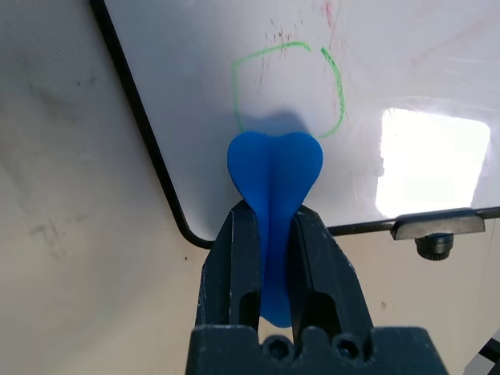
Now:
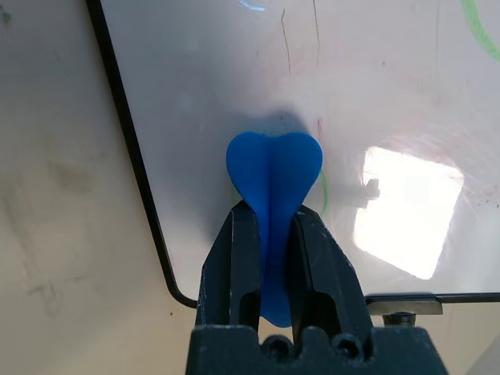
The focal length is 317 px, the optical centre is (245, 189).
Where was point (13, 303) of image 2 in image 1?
[15, 245]
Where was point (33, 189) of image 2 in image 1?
[18, 118]
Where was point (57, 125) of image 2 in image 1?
[35, 44]
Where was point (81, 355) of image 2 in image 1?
[95, 302]
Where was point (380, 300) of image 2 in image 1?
[413, 221]
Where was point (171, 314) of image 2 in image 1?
[185, 259]
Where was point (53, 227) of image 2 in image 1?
[46, 161]
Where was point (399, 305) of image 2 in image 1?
[435, 225]
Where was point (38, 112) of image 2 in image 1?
[11, 28]
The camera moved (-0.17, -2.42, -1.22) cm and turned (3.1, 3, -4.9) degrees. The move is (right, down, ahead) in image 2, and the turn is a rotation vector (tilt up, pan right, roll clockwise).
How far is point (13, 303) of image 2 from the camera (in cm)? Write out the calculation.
In image 1: (15, 245)
Lens distortion: small
With the camera's turn undone = (15, 245) rotated by (-3.1, -3, 4.9) degrees = (-19, 244)
Shift in y = 244 − 303 = -59 px
Pixels from centre = 244 − 189 = 55 px
Depth = (focal length × move down − pixels from centre × move ahead) / shift = (317 × (-2.42) − 55 × (-1.22)) / (-59) = (-767.14 − (-67.1)) / (-59) = -700.04 / (-59) = 11.9 cm
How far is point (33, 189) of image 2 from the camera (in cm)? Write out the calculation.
In image 1: (18, 118)
Lens distortion: small
With the camera's turn undone = (18, 118) rotated by (-3.1, -3, 4.9) degrees = (1, 113)
Shift in y = 113 − 189 = -76 px
Pixels from centre = 113 − 189 = -76 px
Depth = (focal length × move down − pixels from centre × move ahead) / shift = (317 × (-2.42) − (-76) × (-1.22)) / (-76) = (-767.14 − 92.72) / (-76) = -859.86 / (-76) = 11.3 cm
